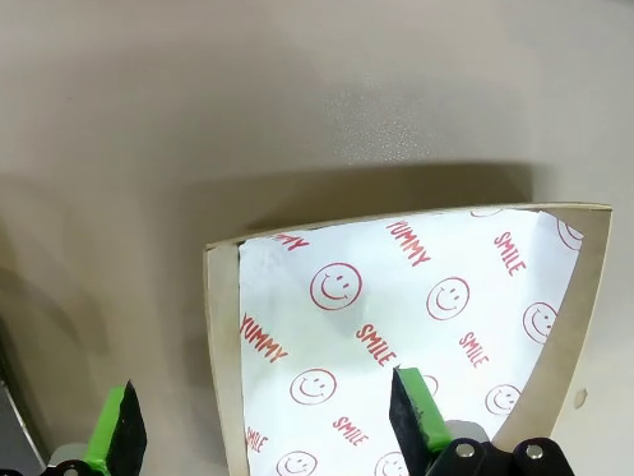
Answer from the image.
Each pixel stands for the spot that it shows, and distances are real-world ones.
> How distant is the spot at (x=565, y=297) from the spot at (x=537, y=167)? Round it.
approx. 2 in
> Work out whether the spot at (x=290, y=29) or the spot at (x=565, y=297) is the more distant one.
the spot at (x=565, y=297)
> Report the point-to-point distance between the spot at (x=542, y=98) and the spot at (x=87, y=243). Round it.
approx. 7 in
> What's the camera depth reading for the spot at (x=103, y=267)? Round it.
approx. 6 in
> Taking depth into account, what's the distance between the spot at (x=49, y=52) and the spot at (x=103, y=267)? Round it.
approx. 3 in
> How far does the camera sit from the spot at (x=542, y=98)? Round it.
approx. 6 in
> distance from camera to the spot at (x=537, y=167)? Round it.
approx. 7 in
> What's the z-distance of the spot at (x=49, y=52) from the camera? Round it.
approx. 5 in
